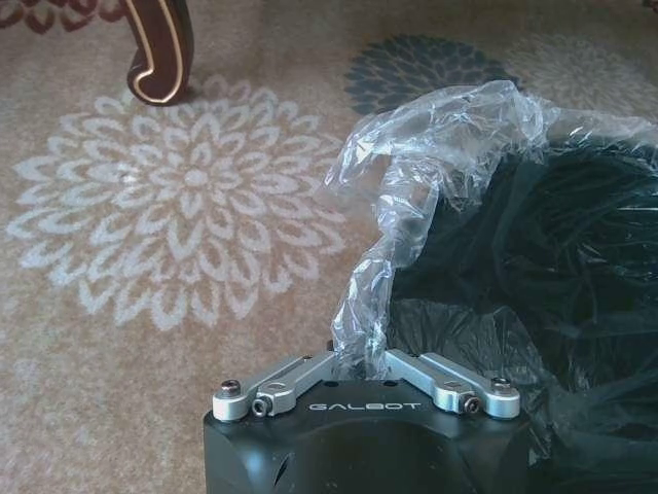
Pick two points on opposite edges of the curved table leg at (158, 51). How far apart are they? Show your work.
Actual size ≈ 7.6 cm
Opposite edges: (136, 53), (192, 49)
Apparent size = √((192 - 136)² + (53 - 49)²) = 56 px
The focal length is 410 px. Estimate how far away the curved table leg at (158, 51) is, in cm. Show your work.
Distance = focal length × actual size / apparent size = 410 × 7.6 / 56 = 55.6 cm
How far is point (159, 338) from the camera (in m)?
0.446
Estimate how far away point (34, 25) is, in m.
0.673
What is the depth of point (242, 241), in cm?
52.3
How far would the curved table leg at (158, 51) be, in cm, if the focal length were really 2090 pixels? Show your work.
Distance = focal length × actual size / apparent size = 2090 × 7.6 / 56 = 283.6 cm
